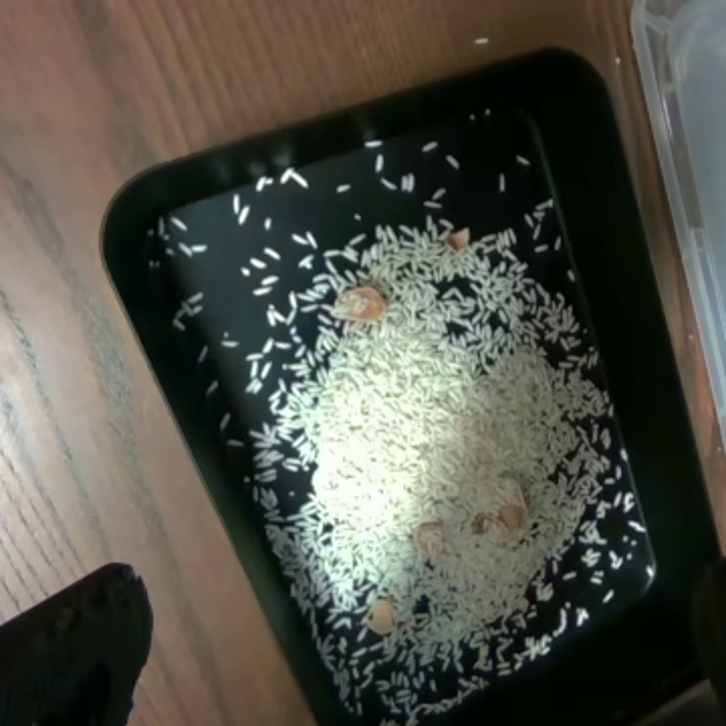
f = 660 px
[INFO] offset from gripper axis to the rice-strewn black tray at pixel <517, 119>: right by 43 millimeters / up by 43 millimeters
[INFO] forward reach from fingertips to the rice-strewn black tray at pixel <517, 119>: 224 millimeters
